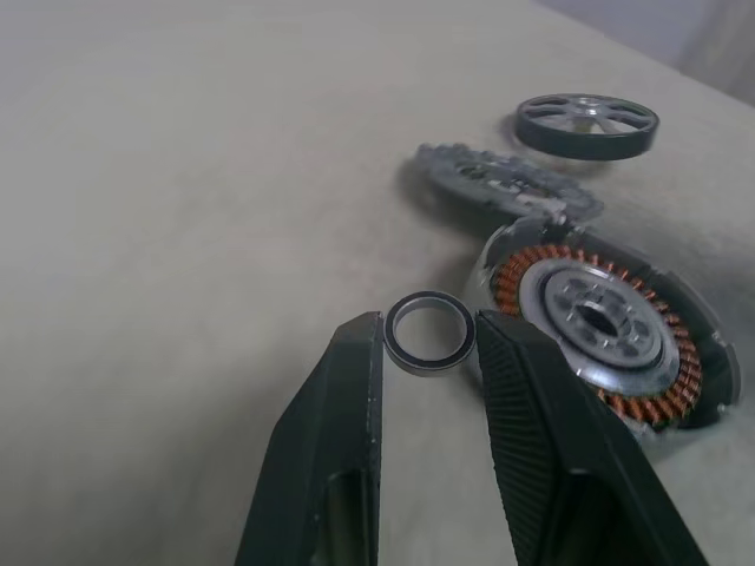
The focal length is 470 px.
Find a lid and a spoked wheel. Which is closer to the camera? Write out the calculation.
Lid: at (562, 195), depth ≈ 18.1 cm
Spoked wheel: at (575, 126), depth ≈ 22.0 cm
Comparison: 18.1 < 22.0
Closer: lid
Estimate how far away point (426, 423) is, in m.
0.109
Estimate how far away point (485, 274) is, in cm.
12.6
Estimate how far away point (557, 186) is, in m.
0.193
